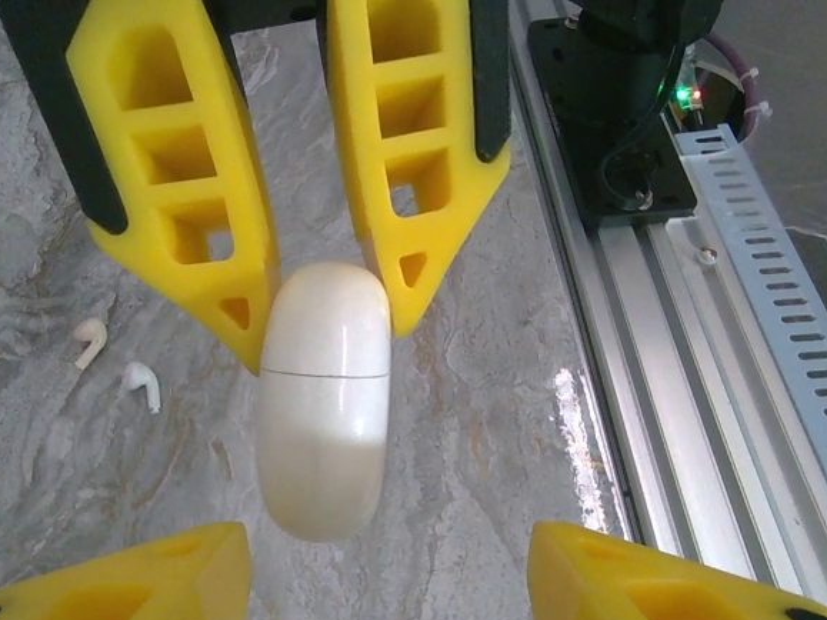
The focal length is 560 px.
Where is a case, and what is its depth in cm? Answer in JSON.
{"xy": [326, 429], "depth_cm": 7.9}
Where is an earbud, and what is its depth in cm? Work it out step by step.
Pixel: (90, 340)
Edges: (89, 319), (89, 363)
Apparent size = 363 − 319 = 44 px
Real size ≈ 2.6 cm
Depth = focal length × real size ÷ apparent size = 560 × 2.6 ÷ 44 = 33.1 cm
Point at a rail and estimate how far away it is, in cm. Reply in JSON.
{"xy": [659, 357], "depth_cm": 30.4}
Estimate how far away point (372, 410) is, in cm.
8.2
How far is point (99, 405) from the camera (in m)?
0.31
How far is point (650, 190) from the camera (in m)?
0.34
